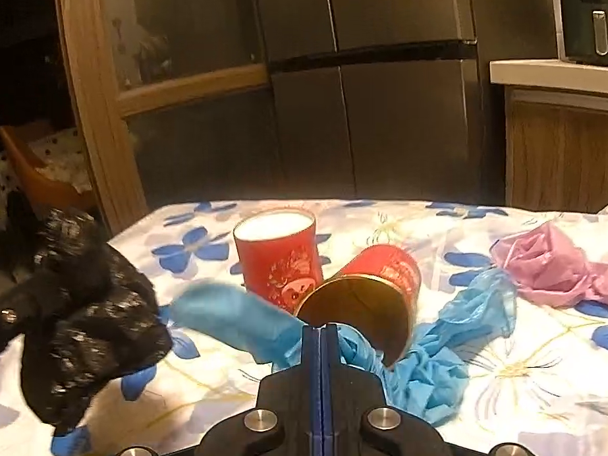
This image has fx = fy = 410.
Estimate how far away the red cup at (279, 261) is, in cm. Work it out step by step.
True size ~ 4.9 cm
Edge pixels: (241, 266), (319, 256)
Size in pixels = sqrt((319 - 241)**2 + (266 - 256)**2) = 79 px
Distance from the camera = focal length * true size / size in pixels = 410 * 4.9 / 79 = 25.4 cm
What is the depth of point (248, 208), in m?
0.547
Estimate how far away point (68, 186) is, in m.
1.526
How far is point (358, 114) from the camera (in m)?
1.014
